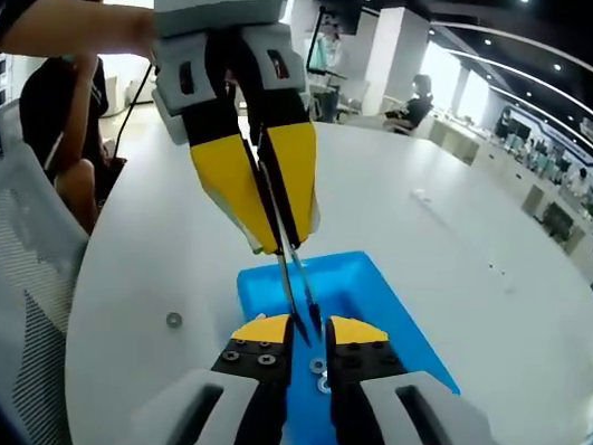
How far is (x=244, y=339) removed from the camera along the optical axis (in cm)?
8.5

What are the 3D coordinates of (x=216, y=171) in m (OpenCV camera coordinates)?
(-0.030, -0.018, 0.082)

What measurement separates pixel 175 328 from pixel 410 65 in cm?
466.5

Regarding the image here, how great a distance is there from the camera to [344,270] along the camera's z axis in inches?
8.65

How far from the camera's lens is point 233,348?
7.9cm

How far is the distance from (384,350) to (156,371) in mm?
177

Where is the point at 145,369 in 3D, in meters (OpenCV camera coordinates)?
(-0.126, 0.122, 0.137)

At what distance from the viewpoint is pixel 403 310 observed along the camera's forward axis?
17.1 cm

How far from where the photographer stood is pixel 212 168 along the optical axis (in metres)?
0.082

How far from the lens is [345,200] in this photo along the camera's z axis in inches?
15.36

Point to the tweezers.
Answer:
(313,310)

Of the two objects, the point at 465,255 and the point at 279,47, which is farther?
the point at 465,255

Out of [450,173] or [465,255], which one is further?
[450,173]

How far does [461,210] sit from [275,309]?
48.4cm

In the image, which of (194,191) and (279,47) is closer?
(279,47)

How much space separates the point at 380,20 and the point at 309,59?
3.091 meters

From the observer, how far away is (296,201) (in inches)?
3.48

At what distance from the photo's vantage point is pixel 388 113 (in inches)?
77.73
